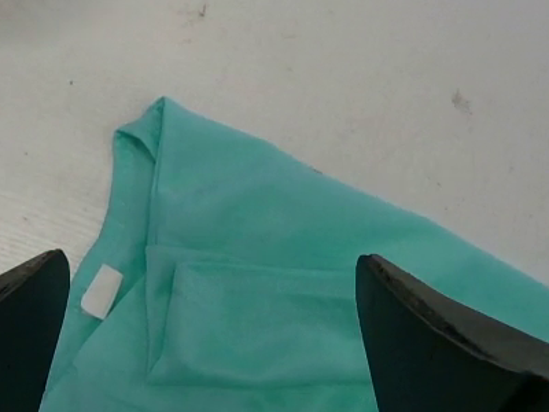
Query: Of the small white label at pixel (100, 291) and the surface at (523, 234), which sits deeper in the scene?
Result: The surface at (523, 234)
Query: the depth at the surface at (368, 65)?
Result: Roughly 37.4 centimetres
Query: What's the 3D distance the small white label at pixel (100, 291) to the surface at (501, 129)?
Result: Roughly 30.0 centimetres
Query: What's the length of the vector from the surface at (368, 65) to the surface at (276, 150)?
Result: Roughly 9.8 centimetres
